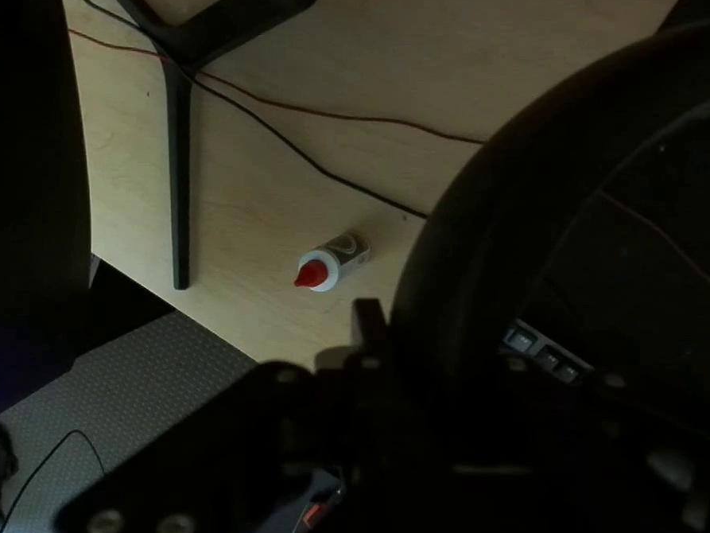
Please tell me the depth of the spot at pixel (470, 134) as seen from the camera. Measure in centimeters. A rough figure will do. Close to 57 centimeters.
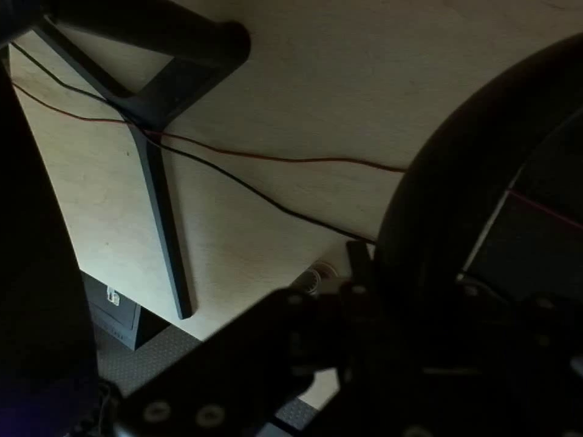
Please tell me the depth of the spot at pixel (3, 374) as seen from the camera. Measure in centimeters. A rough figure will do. Close to 47 centimeters.
